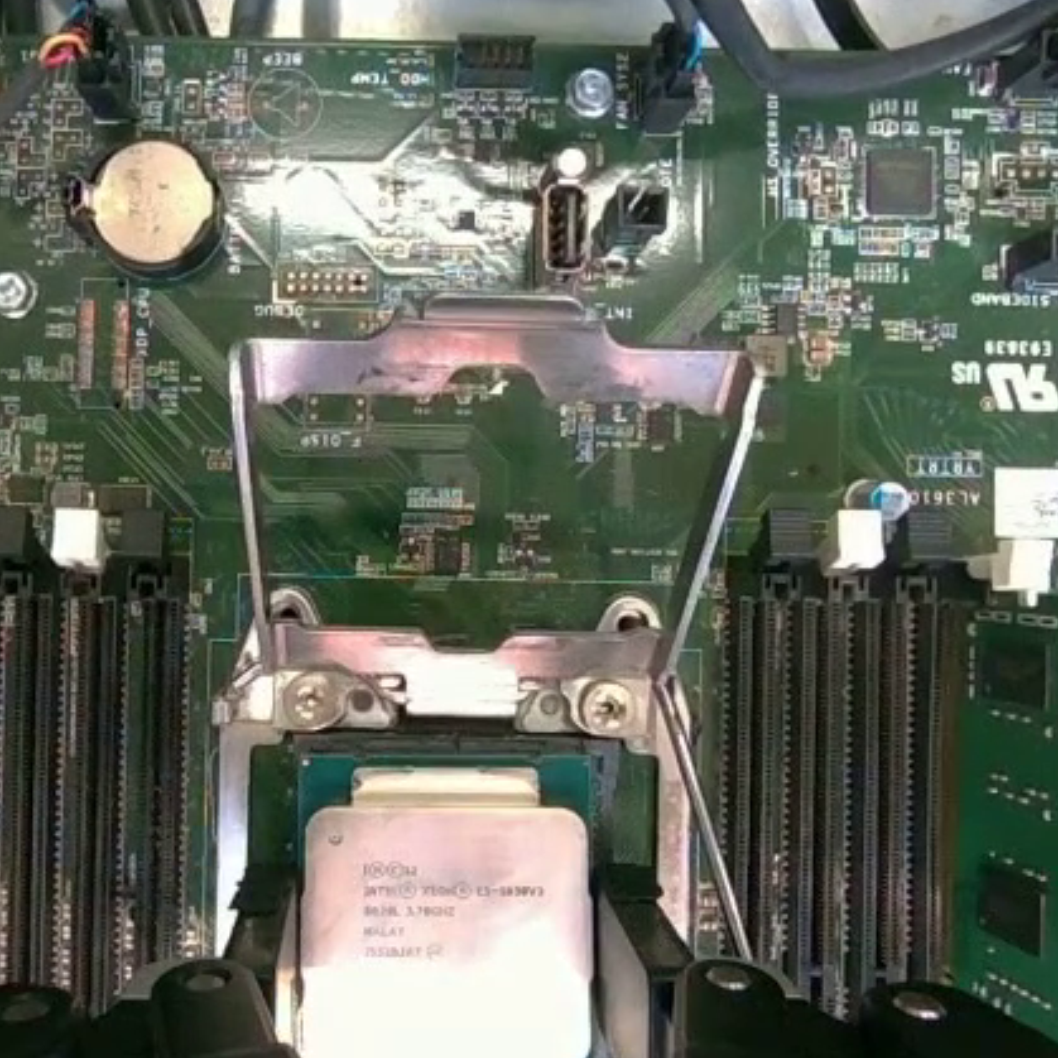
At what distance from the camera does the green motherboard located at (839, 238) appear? 16 cm
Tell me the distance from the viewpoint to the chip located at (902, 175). 17 cm
